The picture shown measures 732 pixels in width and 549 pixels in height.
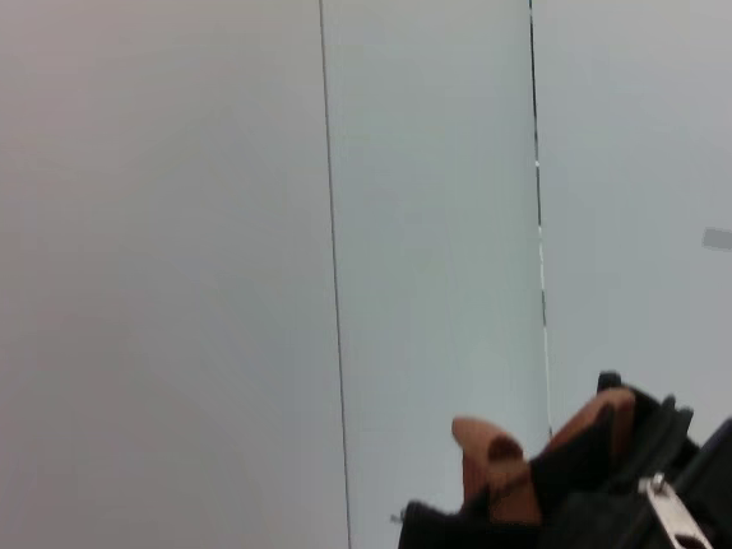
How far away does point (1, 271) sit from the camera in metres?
0.41

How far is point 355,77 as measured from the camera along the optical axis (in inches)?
26.15

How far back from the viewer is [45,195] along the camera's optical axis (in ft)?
1.42

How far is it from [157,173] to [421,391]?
1.186 ft

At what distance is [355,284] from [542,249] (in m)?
0.37

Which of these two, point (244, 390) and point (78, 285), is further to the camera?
point (244, 390)

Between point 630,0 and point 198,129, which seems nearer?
point 198,129

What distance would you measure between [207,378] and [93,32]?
9.08 inches

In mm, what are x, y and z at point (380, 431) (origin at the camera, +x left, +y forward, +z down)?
(-13, 695, 141)

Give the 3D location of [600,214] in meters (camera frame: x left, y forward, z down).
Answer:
(-0.271, 0.908, -0.070)

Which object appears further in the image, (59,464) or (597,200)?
(597,200)

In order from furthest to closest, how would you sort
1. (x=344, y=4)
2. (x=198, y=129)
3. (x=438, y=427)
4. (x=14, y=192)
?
1. (x=438, y=427)
2. (x=344, y=4)
3. (x=198, y=129)
4. (x=14, y=192)

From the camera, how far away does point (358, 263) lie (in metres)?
0.67

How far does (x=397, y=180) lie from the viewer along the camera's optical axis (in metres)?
0.71

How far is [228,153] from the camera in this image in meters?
0.54

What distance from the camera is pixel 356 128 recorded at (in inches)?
26.16

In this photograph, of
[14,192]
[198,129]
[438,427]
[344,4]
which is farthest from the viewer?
[438,427]

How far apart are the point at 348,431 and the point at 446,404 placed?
0.16 metres

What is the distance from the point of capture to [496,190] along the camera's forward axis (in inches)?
34.01

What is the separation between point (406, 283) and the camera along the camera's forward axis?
725 millimetres

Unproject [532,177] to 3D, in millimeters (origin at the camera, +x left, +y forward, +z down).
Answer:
(-199, 933, -116)

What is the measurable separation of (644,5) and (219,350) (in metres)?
0.60

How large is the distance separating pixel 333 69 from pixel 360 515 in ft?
1.25
